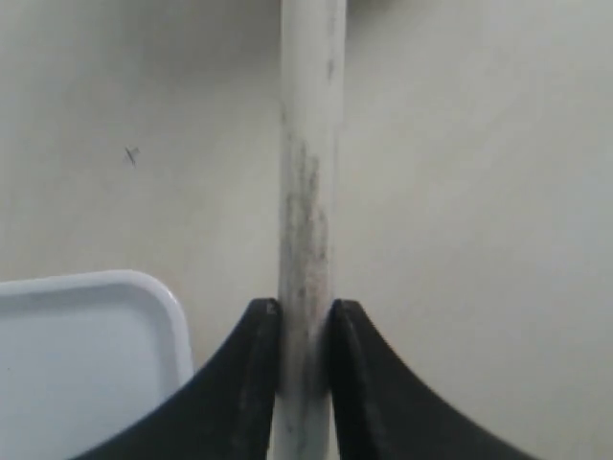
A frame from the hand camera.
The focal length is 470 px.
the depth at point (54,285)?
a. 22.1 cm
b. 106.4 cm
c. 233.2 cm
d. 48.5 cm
a
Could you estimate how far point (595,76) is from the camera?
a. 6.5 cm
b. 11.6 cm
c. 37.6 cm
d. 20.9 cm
d
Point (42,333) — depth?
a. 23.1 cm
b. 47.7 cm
a
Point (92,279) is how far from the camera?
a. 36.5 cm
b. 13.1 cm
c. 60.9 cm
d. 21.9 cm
d
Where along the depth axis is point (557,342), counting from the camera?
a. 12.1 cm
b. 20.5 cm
b
